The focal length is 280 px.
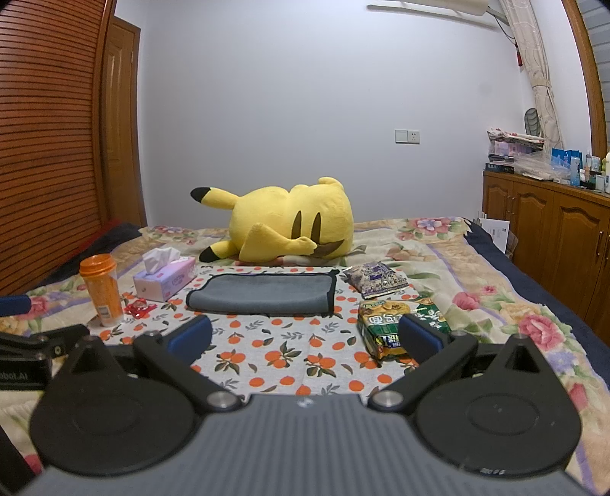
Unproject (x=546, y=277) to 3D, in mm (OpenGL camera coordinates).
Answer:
(1226, -135, -1050)

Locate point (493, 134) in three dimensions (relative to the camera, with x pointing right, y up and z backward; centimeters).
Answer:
(129.3, 80.5, -151.8)

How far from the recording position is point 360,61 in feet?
5.168

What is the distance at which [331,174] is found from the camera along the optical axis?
6.043 ft

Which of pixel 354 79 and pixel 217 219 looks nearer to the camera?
pixel 354 79

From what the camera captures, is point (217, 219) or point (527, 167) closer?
point (527, 167)

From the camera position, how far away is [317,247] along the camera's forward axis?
816 millimetres

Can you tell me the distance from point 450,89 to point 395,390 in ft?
6.987

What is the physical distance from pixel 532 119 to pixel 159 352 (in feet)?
7.684

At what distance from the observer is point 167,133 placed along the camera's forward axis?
1.829 meters

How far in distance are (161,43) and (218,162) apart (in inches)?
47.66

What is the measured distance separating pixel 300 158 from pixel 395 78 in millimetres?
873

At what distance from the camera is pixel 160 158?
189.6 centimetres

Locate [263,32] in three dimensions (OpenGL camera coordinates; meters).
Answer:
(-0.306, 1.548, -1.546)

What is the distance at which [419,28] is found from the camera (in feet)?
4.679

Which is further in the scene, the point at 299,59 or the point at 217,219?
the point at 217,219

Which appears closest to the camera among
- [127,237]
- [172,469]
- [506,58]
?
[172,469]

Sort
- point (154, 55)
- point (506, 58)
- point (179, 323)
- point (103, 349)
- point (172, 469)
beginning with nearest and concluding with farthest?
point (172, 469) → point (103, 349) → point (179, 323) → point (506, 58) → point (154, 55)

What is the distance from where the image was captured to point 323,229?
2.658 feet

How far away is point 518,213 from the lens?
1304mm

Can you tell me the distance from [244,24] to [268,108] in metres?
0.730

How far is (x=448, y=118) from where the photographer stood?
1.619 meters

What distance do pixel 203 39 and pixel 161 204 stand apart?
135.6 centimetres
